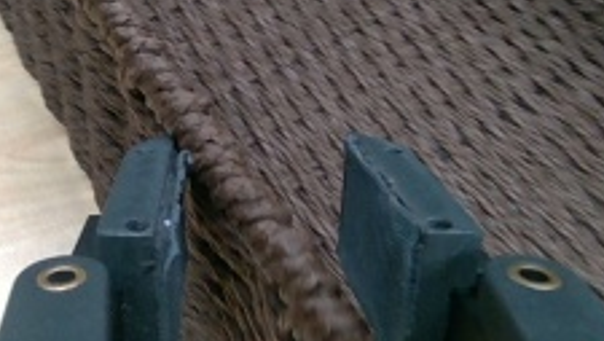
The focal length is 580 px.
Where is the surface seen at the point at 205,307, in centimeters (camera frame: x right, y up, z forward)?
(-2.2, -3.0, 12.8)

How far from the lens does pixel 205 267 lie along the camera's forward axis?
0.370 feet

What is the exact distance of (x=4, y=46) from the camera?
0.776 ft

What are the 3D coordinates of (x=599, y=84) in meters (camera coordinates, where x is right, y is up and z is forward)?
(0.126, 0.037, 0.273)

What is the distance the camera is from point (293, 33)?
25.6cm

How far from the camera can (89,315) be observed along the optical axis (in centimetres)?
6.0

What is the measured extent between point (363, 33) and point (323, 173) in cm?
7.6

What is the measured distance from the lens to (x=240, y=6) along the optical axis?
0.259 metres

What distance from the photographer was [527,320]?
0.066 metres

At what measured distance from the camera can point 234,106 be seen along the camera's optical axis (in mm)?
232

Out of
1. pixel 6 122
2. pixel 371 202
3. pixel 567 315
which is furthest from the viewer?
pixel 6 122

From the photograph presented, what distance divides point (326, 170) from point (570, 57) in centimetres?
13.2

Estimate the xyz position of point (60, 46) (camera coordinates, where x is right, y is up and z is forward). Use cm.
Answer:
(-7.4, 3.8, 16.8)

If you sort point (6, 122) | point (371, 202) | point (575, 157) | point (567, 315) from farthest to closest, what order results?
1. point (575, 157)
2. point (6, 122)
3. point (371, 202)
4. point (567, 315)

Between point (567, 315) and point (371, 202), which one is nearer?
point (567, 315)

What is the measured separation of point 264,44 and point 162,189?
0.586 feet

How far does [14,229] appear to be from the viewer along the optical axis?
0.656 ft

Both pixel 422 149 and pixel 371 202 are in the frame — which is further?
pixel 422 149

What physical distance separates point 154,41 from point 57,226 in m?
0.121

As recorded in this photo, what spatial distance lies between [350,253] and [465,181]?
14.7cm

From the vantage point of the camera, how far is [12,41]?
0.239 meters

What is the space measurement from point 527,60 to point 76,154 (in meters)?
0.198
